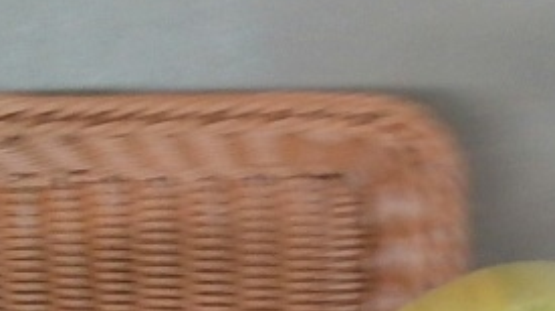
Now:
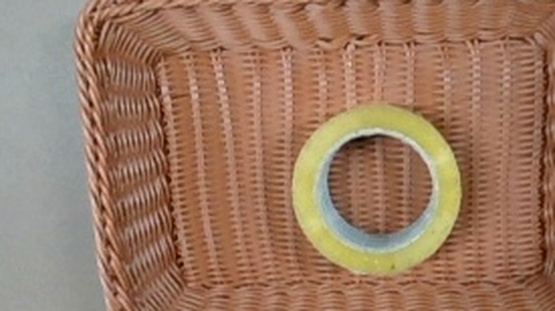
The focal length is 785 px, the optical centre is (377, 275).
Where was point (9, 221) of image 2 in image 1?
out of view
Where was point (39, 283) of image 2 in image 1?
out of view
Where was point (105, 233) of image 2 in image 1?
out of view
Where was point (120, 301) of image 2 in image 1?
out of view
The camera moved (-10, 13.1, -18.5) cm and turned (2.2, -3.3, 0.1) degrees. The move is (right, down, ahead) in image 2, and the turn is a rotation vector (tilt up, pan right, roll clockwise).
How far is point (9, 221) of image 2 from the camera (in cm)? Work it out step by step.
In image 1: out of view, so can't triangulate
Estimated depth ≈ 59.0 cm
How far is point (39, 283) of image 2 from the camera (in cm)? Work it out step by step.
In image 1: out of view, so can't triangulate
Estimated depth ≈ 60.1 cm
